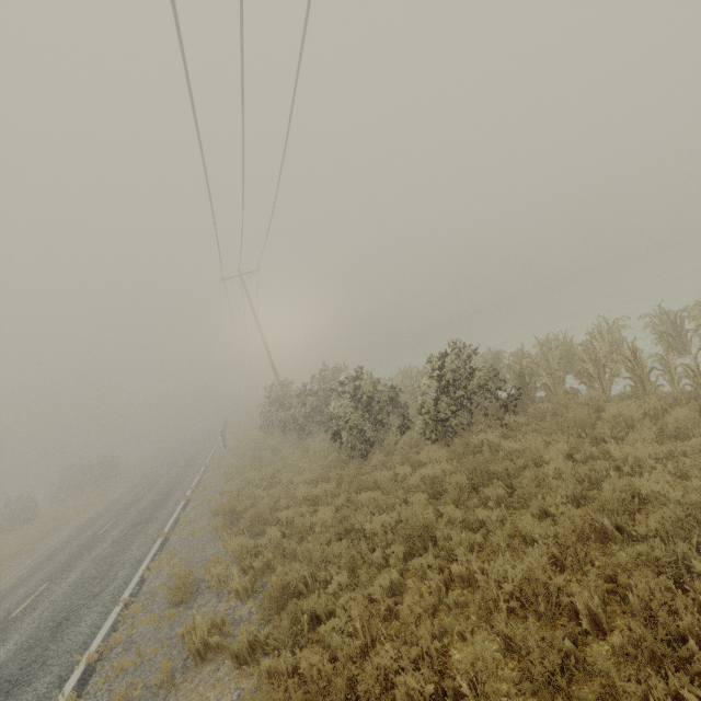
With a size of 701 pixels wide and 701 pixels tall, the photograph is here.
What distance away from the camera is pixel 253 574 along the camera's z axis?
7234 mm

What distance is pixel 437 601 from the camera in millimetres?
4863

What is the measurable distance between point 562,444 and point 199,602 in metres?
8.04

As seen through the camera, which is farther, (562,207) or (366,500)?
(562,207)

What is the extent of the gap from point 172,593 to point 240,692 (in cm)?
357

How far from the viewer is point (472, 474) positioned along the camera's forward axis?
7.86 m

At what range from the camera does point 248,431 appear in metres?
28.2

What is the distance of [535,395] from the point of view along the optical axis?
11.2 m

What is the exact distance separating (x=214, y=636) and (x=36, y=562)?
1547 cm

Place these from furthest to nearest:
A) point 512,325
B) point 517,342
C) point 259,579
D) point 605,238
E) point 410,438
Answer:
point 605,238 > point 512,325 > point 517,342 > point 410,438 > point 259,579

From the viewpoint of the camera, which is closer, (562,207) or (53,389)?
(53,389)

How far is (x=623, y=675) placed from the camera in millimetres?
3059

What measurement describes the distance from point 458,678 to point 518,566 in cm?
137

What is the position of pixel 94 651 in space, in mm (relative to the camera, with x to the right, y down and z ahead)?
(-4846, 5696, 6641)

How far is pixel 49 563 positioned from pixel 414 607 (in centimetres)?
1620

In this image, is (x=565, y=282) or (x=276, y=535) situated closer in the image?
(x=276, y=535)

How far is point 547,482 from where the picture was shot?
599 centimetres

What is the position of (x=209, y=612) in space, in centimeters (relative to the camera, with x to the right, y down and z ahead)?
(-267, 498, 666)

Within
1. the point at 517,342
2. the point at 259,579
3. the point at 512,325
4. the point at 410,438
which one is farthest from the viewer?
the point at 512,325
